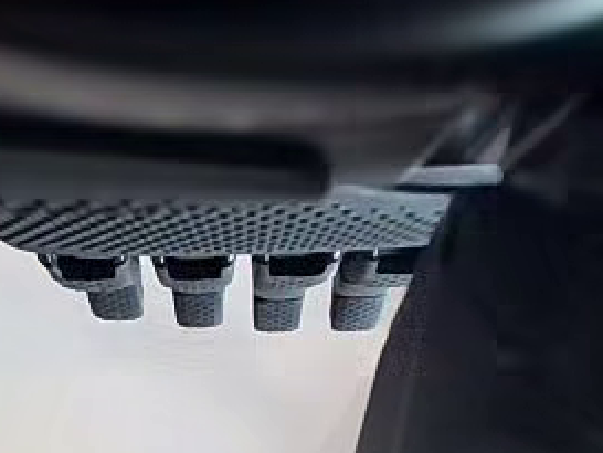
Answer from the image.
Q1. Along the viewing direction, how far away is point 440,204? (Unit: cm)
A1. 6.7 centimetres

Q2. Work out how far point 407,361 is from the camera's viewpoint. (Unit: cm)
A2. 6.3 centimetres

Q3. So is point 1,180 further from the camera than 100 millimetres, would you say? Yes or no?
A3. no

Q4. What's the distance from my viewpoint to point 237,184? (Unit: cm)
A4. 6.1 centimetres

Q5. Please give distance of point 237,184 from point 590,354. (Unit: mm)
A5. 33 millimetres

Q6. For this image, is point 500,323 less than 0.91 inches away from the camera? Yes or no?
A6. no

